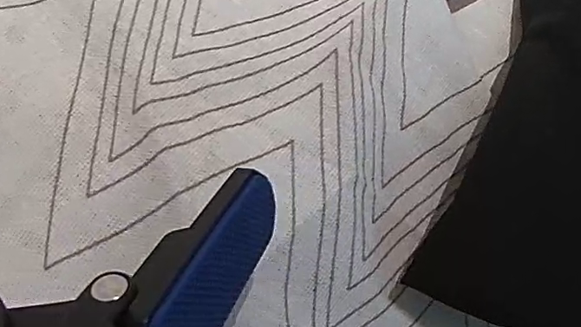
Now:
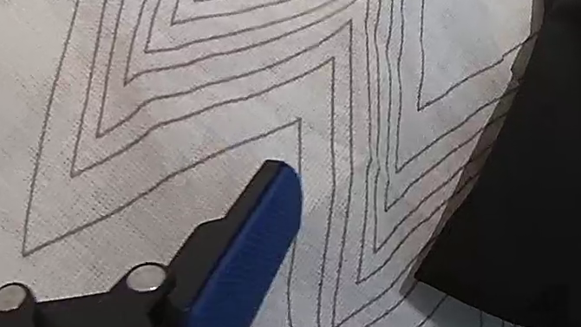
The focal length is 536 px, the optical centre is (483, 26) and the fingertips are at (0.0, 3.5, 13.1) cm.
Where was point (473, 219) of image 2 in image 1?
[456, 229]
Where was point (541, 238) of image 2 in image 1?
[519, 246]
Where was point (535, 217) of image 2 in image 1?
[513, 226]
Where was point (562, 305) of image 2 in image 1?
[541, 308]
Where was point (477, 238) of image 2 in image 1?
[460, 247]
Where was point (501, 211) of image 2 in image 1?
[480, 221]
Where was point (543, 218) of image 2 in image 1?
[521, 227]
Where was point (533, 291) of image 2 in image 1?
[518, 296]
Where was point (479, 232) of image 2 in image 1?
[462, 242]
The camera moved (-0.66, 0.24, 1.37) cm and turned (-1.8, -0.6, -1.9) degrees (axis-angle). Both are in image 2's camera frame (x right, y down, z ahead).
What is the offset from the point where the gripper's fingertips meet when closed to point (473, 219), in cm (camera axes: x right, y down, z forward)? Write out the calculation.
Same point in image 1: (456, 229)
Lens distortion: too large to triangulate
Estimated depth: about 14.9 cm
Right of the camera: about -0.3 cm
Down from the camera: about 5.6 cm
From the fingertips = (right, down, depth) - fingertips = (-0.3, 5.6, 14.9) - (0.0, 3.5, 13.1) = (-0.3, 2.1, 1.8) cm
Would the fingertips close on that exact spot? no
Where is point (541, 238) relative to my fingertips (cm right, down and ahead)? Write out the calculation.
Same point in image 1: (519, 246)
Lens distortion: large, but it has little effect on this depth
With the camera's turn undone = (519, 246) rotated by (1.8, 0.6, 1.9) degrees = (517, 228)
Disparity in x = 517 - 541 = -24 px
Pixels from centre = 517 - 483 = 34 px
Depth = (focal length * move right - pixels from centre * move ahead) / disparity = (536 * (-0.66) - 34 * 1.37) / (-24) = (-353.76 - 46.58) / (-24) = -400.34 / (-24) = 16.7 cm
Right of the camera: about 1.9 cm
Down from the camera: about 7.0 cm
From the fingertips = (right, down, depth) - fingertips = (1.9, 7.0, 16.7) - (0.0, 3.5, 13.1) = (1.9, 3.5, 3.6) cm
Would the fingertips close on that exact spot? no
